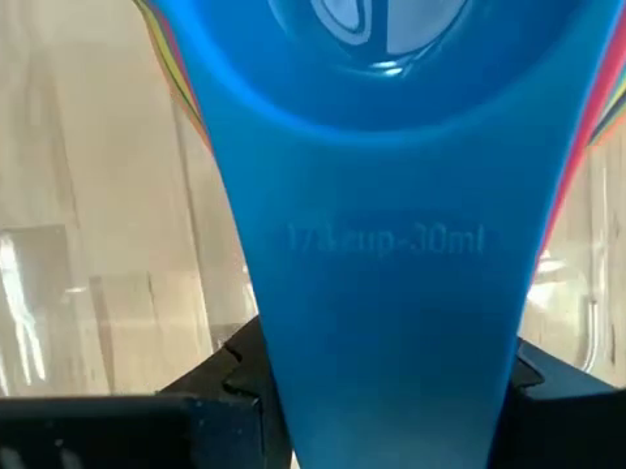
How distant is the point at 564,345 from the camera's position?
157 millimetres

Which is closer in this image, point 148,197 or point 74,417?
point 74,417

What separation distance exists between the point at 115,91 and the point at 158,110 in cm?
1.7

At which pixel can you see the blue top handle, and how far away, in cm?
(381, 300), 5.6 cm

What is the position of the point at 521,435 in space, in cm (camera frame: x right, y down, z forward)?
(2.9, 2.8, 5.8)

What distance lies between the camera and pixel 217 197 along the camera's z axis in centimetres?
15.9

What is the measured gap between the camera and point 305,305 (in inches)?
2.25

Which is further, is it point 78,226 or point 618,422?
point 78,226

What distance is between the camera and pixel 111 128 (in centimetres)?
15.9

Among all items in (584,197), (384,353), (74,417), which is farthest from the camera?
(584,197)

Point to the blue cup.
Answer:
(381, 78)

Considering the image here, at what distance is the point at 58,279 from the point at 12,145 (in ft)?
0.18

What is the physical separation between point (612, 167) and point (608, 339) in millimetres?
65

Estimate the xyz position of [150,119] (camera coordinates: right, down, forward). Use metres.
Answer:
(-0.060, -0.043, 0.157)

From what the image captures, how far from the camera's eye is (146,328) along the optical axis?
0.553ft

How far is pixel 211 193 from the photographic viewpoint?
15.9cm

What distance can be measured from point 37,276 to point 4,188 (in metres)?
0.04

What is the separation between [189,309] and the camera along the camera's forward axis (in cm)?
16.6

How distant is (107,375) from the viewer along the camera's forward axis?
0.566 feet
